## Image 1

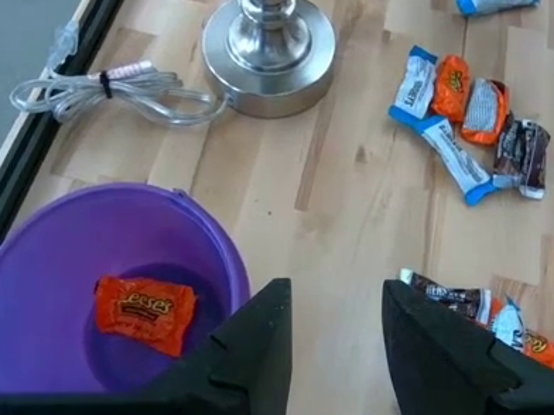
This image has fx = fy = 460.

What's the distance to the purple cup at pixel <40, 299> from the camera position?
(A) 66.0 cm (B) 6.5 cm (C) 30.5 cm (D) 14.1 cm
C
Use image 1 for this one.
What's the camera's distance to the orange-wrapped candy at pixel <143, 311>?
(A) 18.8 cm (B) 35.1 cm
B
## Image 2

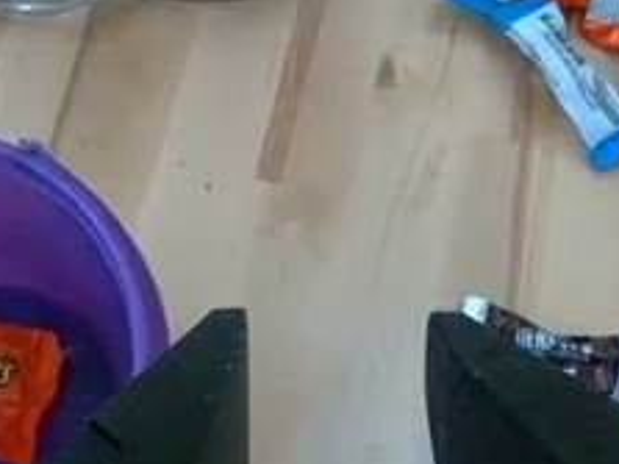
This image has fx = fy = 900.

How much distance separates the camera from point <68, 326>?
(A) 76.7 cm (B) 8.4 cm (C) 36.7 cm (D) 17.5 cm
C
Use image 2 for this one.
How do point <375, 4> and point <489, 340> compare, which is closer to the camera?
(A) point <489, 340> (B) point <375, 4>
A
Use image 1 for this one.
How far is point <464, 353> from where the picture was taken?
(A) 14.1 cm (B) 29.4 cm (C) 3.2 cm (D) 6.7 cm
D
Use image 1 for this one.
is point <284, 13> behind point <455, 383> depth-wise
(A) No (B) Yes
B
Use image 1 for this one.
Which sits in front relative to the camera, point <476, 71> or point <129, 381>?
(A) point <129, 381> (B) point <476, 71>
A
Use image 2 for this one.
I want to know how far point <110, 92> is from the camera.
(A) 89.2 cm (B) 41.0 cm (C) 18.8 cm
B
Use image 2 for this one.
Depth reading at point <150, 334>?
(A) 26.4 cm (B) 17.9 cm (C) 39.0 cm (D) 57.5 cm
A
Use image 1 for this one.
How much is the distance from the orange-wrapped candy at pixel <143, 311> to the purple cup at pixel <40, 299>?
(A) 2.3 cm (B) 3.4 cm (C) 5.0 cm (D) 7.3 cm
D
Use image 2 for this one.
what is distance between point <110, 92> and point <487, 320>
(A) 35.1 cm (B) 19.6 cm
B
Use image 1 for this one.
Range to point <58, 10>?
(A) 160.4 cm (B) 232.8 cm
A
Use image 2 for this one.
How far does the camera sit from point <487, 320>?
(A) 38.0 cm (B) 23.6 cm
A
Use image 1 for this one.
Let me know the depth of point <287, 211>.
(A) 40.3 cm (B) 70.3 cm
A
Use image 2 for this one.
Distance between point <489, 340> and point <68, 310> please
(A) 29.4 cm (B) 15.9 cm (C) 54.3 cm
A
